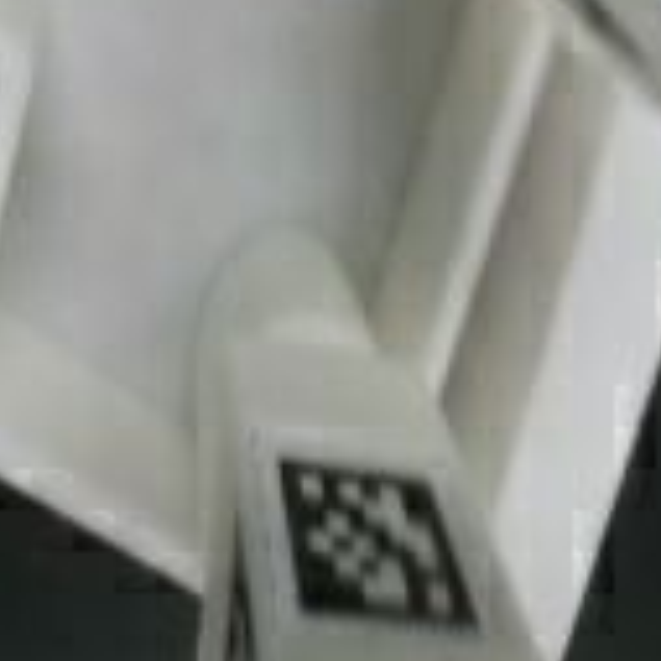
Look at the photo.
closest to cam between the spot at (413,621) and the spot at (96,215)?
The spot at (413,621)
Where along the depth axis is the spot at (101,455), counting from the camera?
13.7 cm
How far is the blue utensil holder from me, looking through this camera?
Not found
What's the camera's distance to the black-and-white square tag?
9.5 cm
